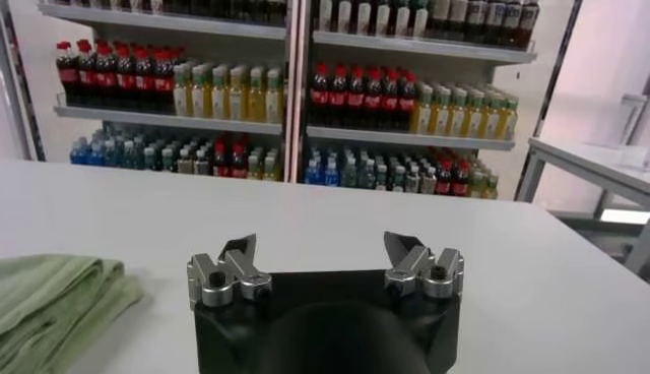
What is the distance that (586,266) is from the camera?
42.8 centimetres

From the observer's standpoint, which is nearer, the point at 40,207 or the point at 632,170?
the point at 40,207

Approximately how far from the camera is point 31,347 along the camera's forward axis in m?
0.236

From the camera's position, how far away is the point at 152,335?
0.269 meters

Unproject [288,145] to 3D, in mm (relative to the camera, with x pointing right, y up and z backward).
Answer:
(-152, 171, -1283)

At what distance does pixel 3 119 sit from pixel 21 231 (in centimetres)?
227.9

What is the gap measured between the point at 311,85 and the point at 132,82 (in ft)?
2.301

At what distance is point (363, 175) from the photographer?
4.774 feet

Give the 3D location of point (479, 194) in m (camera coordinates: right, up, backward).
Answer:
(0.670, -0.016, -1.491)

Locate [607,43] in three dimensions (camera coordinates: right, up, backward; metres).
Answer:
(1.542, 0.816, -1.849)

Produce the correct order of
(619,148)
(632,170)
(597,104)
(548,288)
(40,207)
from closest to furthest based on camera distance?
1. (548,288)
2. (40,207)
3. (632,170)
4. (619,148)
5. (597,104)

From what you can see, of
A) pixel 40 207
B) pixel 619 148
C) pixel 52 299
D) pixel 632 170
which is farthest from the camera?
pixel 619 148

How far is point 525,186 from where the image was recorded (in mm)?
1309

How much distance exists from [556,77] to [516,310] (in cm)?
124.9

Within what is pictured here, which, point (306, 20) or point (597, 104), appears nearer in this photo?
point (306, 20)

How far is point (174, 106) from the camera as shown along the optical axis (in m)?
1.370

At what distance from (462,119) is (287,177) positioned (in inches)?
29.90

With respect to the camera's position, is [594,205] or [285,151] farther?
[594,205]

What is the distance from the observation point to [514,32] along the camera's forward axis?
4.341ft

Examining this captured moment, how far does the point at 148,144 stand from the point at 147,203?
1.183m

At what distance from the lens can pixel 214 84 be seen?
134.2 cm

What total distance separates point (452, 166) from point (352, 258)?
3.982ft

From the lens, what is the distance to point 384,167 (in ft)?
4.774
